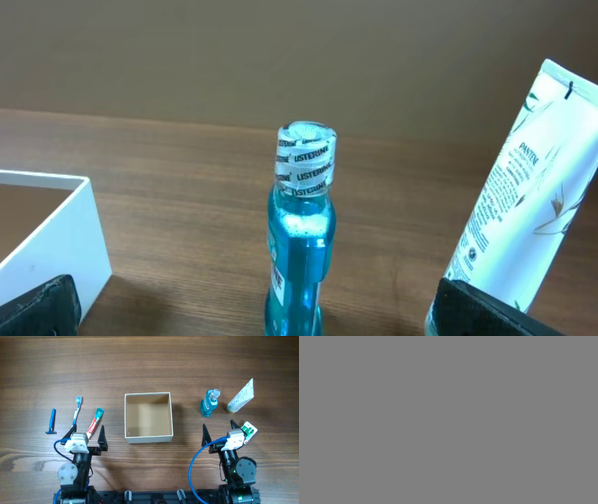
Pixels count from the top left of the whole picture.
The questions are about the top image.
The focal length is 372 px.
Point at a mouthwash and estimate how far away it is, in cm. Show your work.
Location: (301, 263)
Endpoints: (268, 243), (333, 244)
Span in pixels = √((333 - 268)² + (244 - 243)²) = 65 px
True span ≈ 3.5 cm
Distance from the camera = focal length · true span / span in pixels = 372 · 3.5 / 65 = 20.0 cm
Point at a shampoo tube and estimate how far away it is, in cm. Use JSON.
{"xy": [528, 212], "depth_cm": 18.0}
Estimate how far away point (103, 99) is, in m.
0.635
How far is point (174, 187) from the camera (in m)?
0.464
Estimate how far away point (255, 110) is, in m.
0.608
